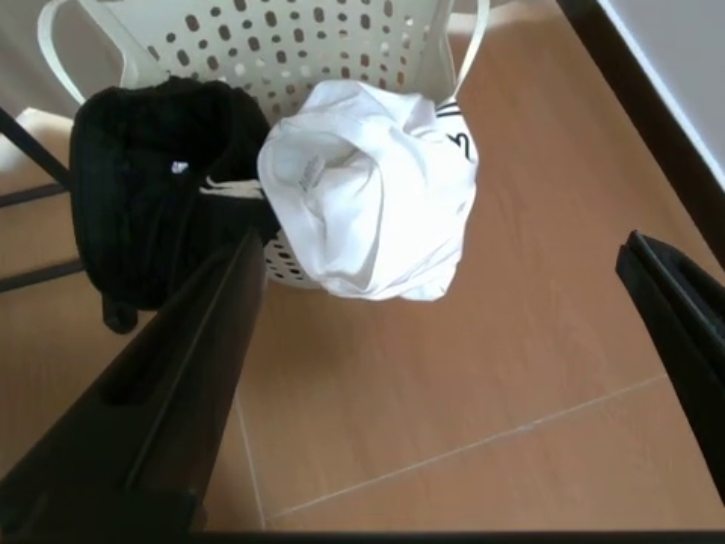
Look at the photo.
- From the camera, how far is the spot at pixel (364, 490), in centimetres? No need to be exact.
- Roughly 69 cm.
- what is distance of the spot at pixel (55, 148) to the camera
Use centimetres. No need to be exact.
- Roughly 96 cm.
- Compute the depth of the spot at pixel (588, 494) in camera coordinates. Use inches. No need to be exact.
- Estimated at 26 in.
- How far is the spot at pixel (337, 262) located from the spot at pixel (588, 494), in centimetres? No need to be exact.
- Straight line: 49 cm.
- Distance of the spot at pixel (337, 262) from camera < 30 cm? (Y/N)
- N.
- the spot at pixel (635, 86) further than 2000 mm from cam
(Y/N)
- N.
